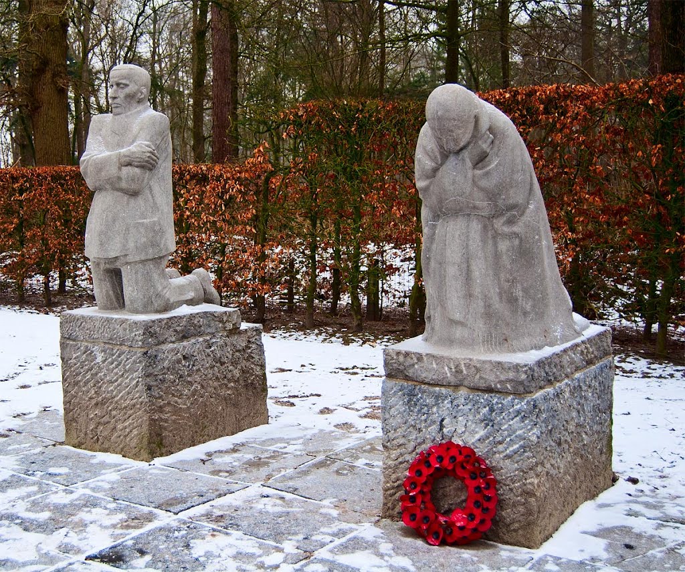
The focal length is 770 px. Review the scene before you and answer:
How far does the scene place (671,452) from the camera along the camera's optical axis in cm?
484

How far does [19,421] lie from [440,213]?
12.5 feet

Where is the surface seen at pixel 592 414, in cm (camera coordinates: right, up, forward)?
(130, -67, 402)

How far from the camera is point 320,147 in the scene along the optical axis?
9.11m

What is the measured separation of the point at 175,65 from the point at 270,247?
34.9 ft

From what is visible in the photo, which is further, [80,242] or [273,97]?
[273,97]

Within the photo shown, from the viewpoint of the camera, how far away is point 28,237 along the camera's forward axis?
11617mm

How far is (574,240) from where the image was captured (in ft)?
25.9

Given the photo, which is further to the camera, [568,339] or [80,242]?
[80,242]

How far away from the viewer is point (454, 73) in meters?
11.1

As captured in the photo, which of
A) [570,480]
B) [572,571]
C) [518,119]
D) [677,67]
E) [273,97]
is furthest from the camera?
[273,97]

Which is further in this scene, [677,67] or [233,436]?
[677,67]

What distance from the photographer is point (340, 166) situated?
8969 mm

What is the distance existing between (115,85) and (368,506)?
10.4 ft

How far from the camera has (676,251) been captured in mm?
7254

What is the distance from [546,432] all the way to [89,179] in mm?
3308

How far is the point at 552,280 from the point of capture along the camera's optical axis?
3838mm

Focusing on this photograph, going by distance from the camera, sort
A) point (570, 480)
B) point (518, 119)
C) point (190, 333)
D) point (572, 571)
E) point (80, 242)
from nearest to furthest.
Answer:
1. point (572, 571)
2. point (570, 480)
3. point (190, 333)
4. point (518, 119)
5. point (80, 242)

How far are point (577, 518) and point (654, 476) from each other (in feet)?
3.02

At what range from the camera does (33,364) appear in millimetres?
7832

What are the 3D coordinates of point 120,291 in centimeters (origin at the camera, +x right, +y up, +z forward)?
(-150, -4, 520)

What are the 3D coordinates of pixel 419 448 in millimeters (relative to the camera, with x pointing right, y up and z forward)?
(364, -768, 3633)

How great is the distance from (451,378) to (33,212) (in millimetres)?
9856
